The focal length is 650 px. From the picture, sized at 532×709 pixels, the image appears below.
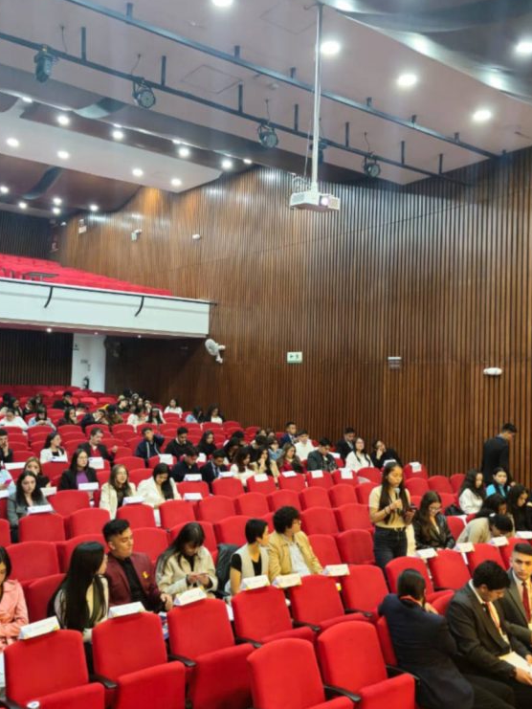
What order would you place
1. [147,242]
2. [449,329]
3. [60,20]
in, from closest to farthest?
[60,20] → [449,329] → [147,242]

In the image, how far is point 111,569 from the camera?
12.4 ft

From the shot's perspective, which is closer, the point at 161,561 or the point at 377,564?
the point at 161,561

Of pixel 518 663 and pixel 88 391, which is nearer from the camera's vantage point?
pixel 518 663

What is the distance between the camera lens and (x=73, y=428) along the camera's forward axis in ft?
32.4

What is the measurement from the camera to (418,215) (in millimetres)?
10764

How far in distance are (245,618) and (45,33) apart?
6.42m

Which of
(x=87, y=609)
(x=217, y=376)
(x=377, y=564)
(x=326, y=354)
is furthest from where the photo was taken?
(x=217, y=376)

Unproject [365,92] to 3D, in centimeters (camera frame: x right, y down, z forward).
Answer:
(118, -314, 783)

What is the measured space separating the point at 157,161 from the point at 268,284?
12.2 ft

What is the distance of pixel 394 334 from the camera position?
10949 mm

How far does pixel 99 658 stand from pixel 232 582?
113 centimetres

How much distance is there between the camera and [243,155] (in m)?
10.1

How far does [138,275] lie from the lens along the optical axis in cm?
1778

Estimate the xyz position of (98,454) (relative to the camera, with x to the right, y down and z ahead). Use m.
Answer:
(-2.12, 1.27, 8.12)

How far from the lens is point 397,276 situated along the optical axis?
36.1ft

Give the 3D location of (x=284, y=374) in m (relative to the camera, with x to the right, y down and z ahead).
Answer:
(0.37, 0.40, 12.91)

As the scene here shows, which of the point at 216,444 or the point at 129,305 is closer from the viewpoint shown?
the point at 216,444

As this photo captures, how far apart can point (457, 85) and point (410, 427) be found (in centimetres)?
520

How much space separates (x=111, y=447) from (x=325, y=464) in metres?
3.01

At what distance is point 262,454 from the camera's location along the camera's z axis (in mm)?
8185

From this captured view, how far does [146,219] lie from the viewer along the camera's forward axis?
1770 centimetres

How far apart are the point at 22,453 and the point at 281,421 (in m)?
6.01
